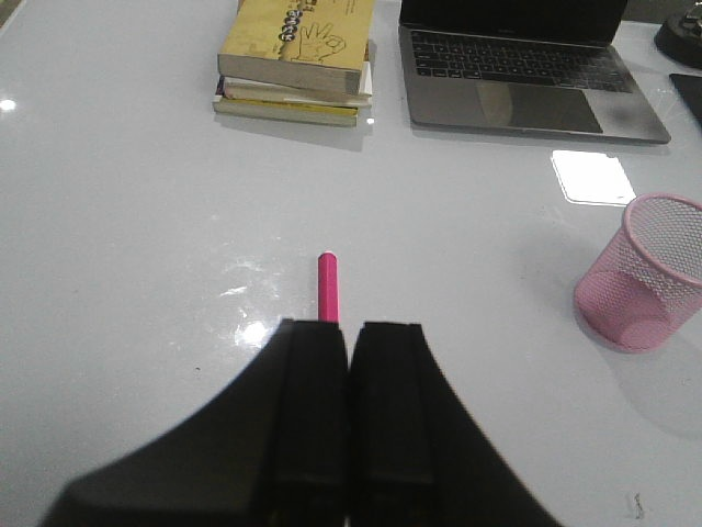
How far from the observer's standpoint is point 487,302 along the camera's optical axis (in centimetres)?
45.5

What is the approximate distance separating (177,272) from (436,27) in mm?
497

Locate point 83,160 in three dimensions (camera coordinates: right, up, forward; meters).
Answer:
(-0.251, 0.073, 0.509)

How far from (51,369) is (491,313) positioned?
334mm

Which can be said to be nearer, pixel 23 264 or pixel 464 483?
pixel 464 483

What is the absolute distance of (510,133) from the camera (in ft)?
2.003

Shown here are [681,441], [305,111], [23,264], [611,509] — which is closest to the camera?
[611,509]

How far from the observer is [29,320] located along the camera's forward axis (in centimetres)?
39.7

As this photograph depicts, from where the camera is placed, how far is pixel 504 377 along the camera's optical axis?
0.411m

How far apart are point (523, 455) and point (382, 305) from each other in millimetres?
149

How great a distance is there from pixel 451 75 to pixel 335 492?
25.39 inches

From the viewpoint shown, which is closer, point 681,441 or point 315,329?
point 315,329

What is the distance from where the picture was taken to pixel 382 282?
45.5 cm

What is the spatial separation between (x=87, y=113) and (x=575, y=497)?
0.548 meters

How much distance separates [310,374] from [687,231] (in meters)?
0.427

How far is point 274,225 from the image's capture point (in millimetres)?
483

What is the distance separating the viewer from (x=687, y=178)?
597mm

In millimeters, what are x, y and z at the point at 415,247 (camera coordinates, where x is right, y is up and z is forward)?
(57, -8, 486)

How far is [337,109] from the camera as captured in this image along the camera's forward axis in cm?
57.9

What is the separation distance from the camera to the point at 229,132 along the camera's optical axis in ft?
1.837

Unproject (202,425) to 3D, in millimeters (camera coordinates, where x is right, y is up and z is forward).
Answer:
(-21, -26, 76)

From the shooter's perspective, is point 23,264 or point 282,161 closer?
point 23,264

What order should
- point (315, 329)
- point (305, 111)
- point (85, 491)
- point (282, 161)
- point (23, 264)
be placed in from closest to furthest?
point (85, 491) < point (315, 329) < point (23, 264) < point (282, 161) < point (305, 111)
